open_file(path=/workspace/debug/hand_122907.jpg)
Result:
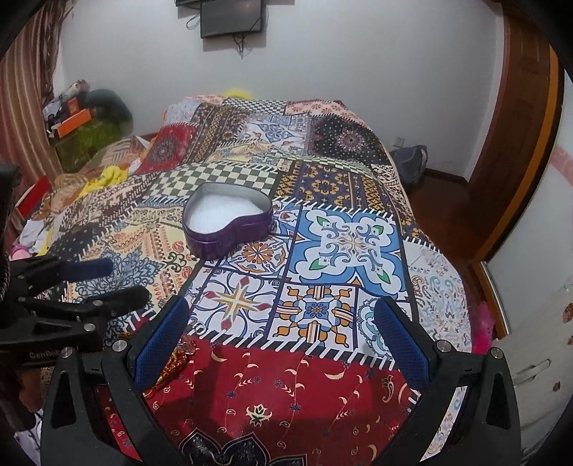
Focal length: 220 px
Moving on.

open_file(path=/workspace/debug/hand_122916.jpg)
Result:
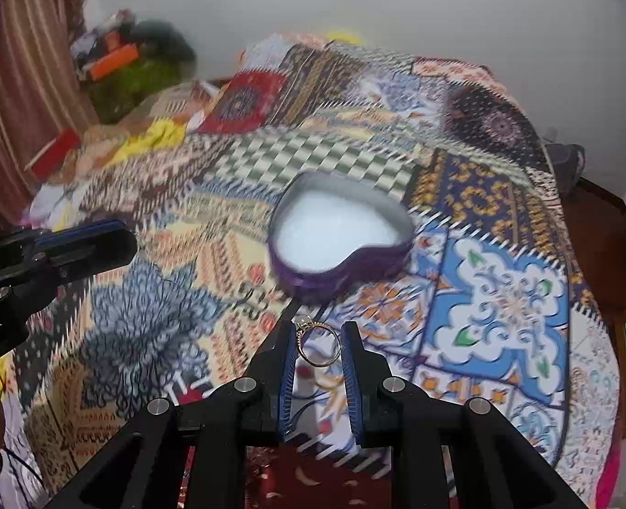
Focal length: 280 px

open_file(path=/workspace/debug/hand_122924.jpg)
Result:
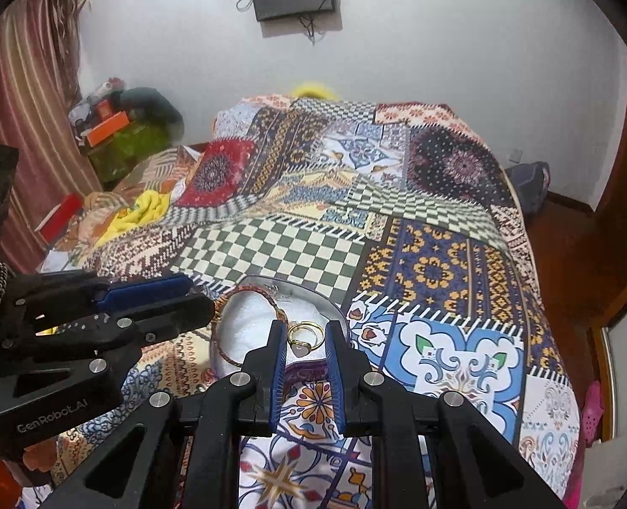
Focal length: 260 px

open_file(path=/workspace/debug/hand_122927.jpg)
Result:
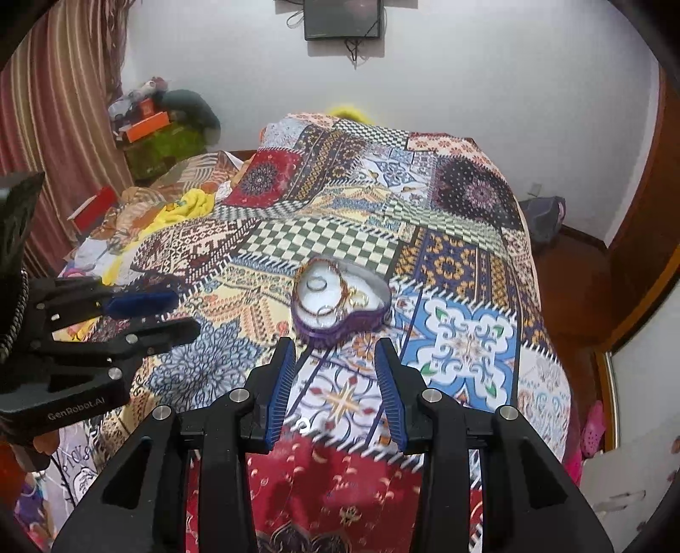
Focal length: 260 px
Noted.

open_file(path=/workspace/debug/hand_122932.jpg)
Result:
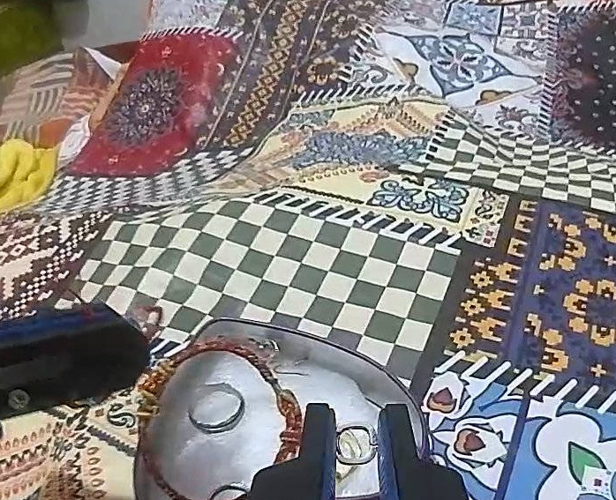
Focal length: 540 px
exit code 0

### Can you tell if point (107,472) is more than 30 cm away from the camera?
no

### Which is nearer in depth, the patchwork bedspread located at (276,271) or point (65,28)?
the patchwork bedspread located at (276,271)

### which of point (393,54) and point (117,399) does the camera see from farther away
point (393,54)

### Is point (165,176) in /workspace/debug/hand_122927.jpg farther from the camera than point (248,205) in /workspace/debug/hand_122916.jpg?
yes

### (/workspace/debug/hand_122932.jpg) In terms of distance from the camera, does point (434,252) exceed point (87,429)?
yes

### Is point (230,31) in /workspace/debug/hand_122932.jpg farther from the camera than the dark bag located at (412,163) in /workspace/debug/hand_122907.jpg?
no

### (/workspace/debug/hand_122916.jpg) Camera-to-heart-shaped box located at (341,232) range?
around 19.2 cm

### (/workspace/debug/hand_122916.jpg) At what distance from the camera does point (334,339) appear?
around 16.1 cm

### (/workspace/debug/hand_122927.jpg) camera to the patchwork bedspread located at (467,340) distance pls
around 24.6 cm

